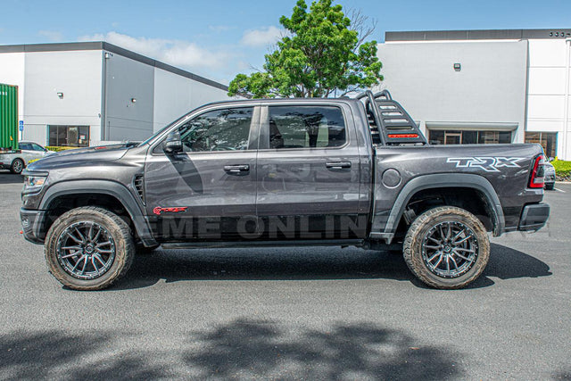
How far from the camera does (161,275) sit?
5.72 m

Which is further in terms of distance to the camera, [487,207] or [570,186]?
[570,186]

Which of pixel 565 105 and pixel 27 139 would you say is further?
pixel 27 139

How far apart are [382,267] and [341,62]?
2076 centimetres

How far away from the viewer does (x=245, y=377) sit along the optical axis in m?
3.20

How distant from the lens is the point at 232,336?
388 centimetres

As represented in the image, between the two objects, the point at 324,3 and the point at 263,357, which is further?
the point at 324,3

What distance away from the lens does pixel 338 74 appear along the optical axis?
84.5 feet

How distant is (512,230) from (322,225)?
1988 mm

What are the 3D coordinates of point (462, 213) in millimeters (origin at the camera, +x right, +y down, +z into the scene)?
(1802, 236, 5102)

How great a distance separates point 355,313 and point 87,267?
2.94 metres

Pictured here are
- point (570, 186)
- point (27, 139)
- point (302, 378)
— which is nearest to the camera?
point (302, 378)

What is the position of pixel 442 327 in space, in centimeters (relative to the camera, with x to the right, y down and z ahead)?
(128, 112, 409)

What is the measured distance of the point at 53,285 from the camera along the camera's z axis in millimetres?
5254

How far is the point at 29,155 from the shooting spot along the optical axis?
23.0m

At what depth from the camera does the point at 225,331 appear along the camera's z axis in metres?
3.99

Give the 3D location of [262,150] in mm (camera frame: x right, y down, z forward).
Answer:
(-233, -411, 5137)

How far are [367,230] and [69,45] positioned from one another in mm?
33054

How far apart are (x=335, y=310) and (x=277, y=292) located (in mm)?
765

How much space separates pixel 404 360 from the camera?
11.3 feet

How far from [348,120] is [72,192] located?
9.49ft

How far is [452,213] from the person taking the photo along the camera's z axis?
201 inches

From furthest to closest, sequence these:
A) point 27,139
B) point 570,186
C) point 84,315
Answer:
point 27,139 > point 570,186 > point 84,315
